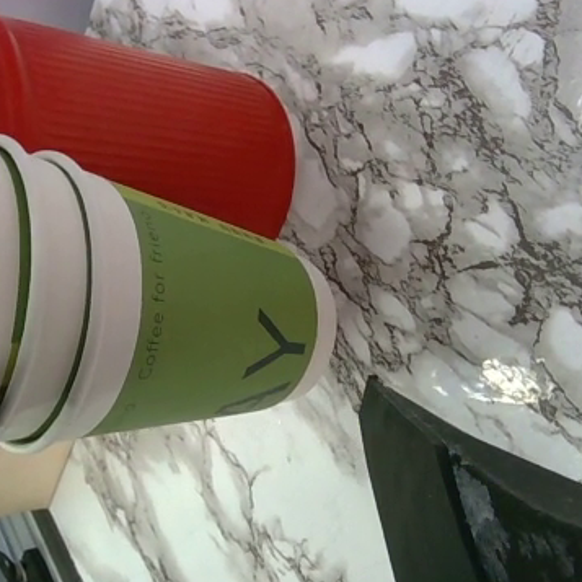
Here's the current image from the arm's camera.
The axial distance from the jaws to the red cup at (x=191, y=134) is 14.6 centimetres.
